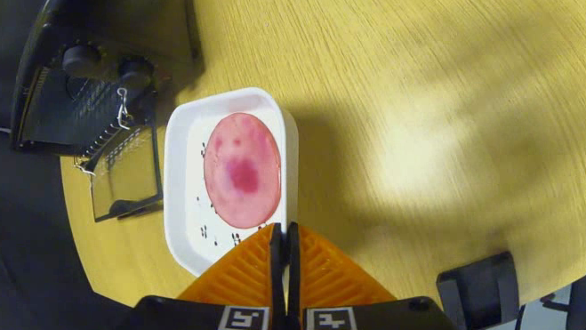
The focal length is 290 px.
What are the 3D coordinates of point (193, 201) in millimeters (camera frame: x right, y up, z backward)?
(-82, -38, -229)

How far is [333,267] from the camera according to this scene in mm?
113

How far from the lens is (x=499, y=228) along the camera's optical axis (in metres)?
0.141

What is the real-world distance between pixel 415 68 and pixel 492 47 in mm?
60

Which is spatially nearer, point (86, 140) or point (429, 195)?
point (429, 195)

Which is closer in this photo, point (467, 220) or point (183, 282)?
point (467, 220)

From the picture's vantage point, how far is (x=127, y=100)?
11.52 inches

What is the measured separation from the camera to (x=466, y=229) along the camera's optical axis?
0.154 metres

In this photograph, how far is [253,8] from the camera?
0.268 meters

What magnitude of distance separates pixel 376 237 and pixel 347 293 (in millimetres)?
101

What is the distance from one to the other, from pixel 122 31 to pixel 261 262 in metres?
0.256

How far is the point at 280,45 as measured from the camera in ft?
0.798

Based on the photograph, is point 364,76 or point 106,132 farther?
point 106,132

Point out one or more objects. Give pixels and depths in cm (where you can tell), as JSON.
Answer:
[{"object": "round pink slice", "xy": [242, 170]}, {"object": "wooden table", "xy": [428, 52], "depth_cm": 16.9}, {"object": "white tray", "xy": [184, 204], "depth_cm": 23.3}]

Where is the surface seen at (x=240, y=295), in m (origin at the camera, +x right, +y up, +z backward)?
(-0.018, -0.056, -0.093)

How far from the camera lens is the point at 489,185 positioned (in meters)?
0.147

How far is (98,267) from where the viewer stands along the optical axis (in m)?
0.521

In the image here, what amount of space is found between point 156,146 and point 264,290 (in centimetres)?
30.1
